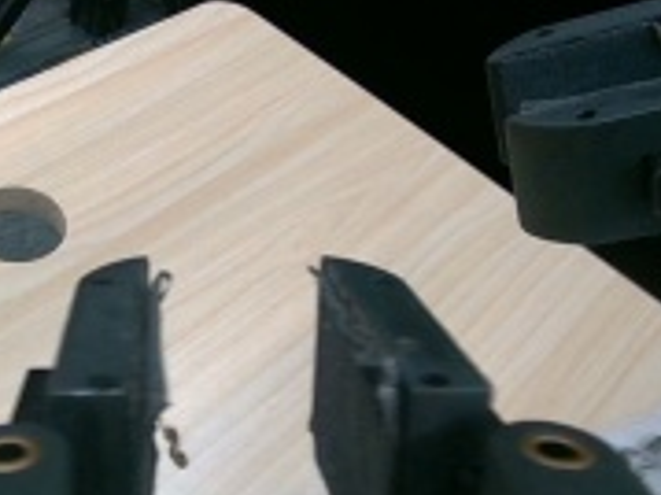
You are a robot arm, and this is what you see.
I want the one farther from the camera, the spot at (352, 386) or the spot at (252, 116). the spot at (252, 116)
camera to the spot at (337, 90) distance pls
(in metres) approximately 0.523 meters
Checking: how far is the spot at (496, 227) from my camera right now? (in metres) approximately 0.485 meters
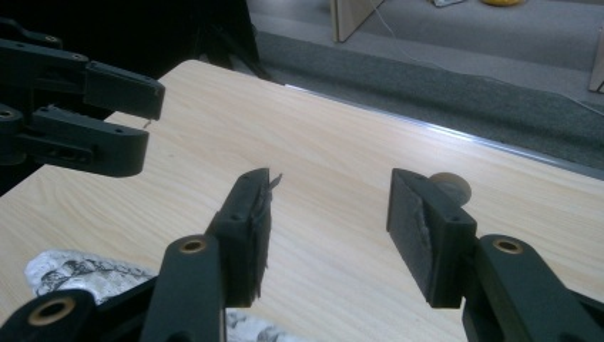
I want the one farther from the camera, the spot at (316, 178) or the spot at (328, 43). the spot at (328, 43)
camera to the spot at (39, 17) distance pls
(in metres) approximately 0.903 meters
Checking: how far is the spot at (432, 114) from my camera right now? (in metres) approximately 1.313 meters
